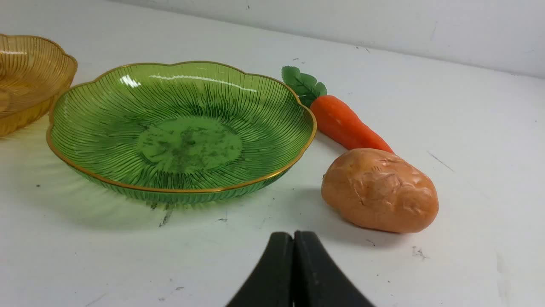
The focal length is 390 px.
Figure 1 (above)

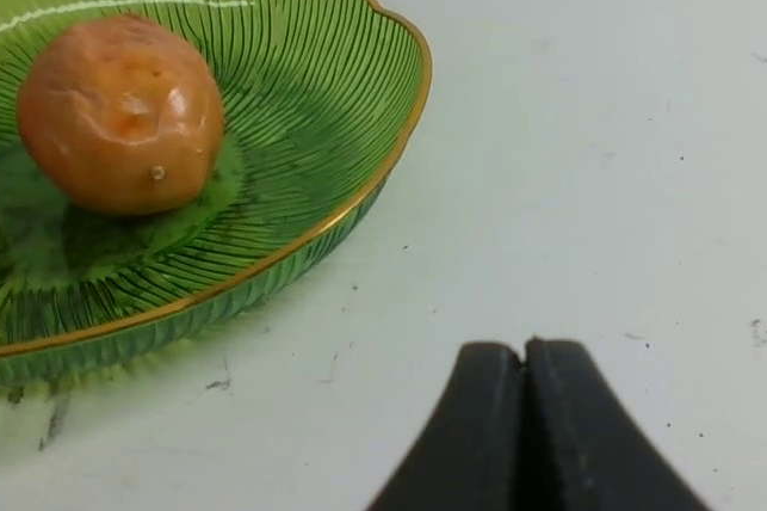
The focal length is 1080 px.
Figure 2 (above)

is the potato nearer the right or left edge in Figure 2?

Left

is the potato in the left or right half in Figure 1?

Right

